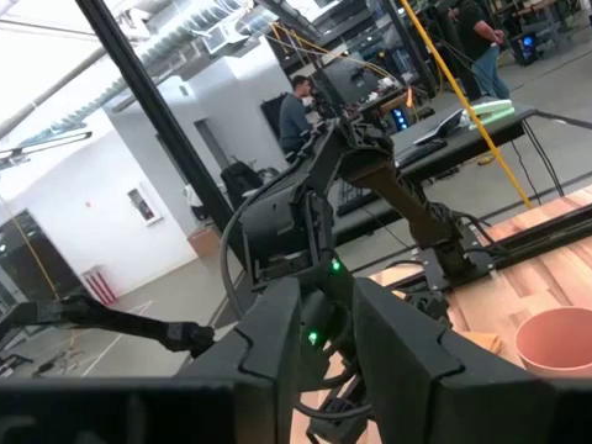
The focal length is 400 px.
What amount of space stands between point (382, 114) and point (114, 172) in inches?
147.42

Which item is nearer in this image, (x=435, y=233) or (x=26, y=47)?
(x=435, y=233)

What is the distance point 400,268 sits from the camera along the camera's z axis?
3.064 ft

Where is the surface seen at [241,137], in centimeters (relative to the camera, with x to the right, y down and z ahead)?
(-74.2, -113.9, 536.1)

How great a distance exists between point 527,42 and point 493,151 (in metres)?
5.691

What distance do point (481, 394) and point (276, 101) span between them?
544.7 centimetres

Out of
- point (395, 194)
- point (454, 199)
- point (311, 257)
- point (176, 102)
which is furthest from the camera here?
point (176, 102)

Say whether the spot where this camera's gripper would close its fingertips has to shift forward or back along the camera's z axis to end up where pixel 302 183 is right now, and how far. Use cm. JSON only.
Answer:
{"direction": "forward", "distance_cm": 25.2}

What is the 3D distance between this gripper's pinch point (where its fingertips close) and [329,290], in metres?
0.244

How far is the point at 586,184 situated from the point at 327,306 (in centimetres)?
287.1

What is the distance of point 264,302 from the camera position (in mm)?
86

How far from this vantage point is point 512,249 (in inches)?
30.05

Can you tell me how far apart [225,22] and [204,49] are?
16.77 inches

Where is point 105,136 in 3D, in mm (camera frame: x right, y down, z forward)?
(-2583, -1161, 5345)

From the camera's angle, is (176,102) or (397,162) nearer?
(397,162)

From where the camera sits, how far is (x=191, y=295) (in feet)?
15.287

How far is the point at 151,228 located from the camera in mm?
5581

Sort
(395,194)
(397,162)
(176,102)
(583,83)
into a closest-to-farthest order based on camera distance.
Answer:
(395,194), (397,162), (583,83), (176,102)

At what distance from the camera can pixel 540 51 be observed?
218.48 inches

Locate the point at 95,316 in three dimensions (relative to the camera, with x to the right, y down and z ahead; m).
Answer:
(-0.372, 0.175, 0.729)

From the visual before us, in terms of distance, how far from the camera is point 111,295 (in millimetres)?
5615

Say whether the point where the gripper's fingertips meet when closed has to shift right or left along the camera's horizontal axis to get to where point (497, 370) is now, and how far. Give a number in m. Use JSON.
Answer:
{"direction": "right", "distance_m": 0.021}

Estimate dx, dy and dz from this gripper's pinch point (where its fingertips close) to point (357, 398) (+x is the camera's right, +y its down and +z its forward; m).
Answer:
(0.046, 0.145, 0.256)

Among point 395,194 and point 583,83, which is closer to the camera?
point 395,194

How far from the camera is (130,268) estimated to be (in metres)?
5.600

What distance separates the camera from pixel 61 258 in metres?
5.373

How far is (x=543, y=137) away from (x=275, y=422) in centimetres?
423.0
